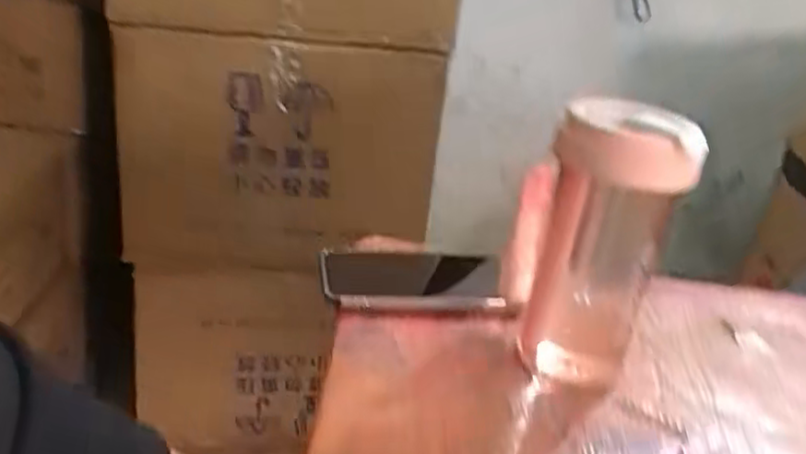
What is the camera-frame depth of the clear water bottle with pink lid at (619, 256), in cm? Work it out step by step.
Opposite edges: (646, 103), (554, 380)
Physical size parallel to the image plane ≈ 18.1 cm
Size in pixels = sqrt((646 - 554)^2 + (380 - 103)^2) = 292 px
Focal length ≈ 730 px
Distance from the camera = focal length * physical size / size in pixels = 730 * 18.1 / 292 = 45.3 cm
